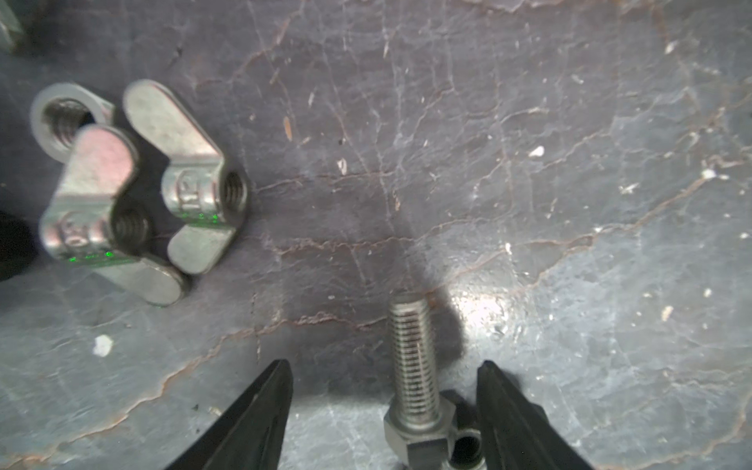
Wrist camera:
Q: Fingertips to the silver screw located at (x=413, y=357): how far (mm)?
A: 16
